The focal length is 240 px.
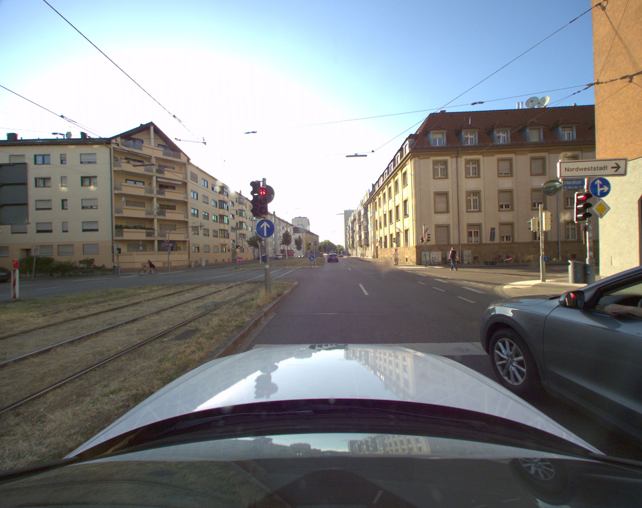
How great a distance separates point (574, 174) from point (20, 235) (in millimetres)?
50124

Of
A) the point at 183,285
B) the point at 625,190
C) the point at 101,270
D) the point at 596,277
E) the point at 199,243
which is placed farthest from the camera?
the point at 199,243

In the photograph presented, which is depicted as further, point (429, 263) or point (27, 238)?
point (27, 238)

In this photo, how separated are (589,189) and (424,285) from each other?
592cm

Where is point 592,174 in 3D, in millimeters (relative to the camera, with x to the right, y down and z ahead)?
(7817, -2243, 7034)

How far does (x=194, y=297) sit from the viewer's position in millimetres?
8690

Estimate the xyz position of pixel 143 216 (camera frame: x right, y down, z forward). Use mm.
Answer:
(-22990, -4472, 30323)

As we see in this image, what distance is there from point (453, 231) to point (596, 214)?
738 inches

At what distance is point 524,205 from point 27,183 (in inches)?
1348

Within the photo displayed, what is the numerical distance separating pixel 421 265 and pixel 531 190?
14.0m

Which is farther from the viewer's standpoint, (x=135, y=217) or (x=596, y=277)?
(x=135, y=217)

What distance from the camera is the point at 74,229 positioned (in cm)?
2962

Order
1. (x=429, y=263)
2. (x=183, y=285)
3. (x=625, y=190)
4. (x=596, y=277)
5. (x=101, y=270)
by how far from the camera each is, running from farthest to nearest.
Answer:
(x=101, y=270) > (x=429, y=263) > (x=183, y=285) > (x=625, y=190) > (x=596, y=277)

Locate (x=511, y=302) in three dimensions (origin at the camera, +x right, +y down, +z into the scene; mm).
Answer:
(2107, 553, 2722)

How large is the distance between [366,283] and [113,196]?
33804 mm

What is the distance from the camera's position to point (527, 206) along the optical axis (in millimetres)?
24610

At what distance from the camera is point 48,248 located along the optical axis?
29.7 metres

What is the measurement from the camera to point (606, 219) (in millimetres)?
8260

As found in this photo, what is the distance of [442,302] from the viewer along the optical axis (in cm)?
727

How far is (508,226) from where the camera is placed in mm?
24941

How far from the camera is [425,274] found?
15134 millimetres

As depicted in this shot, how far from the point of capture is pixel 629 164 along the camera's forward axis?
7536mm

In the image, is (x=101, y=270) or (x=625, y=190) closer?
(x=625, y=190)
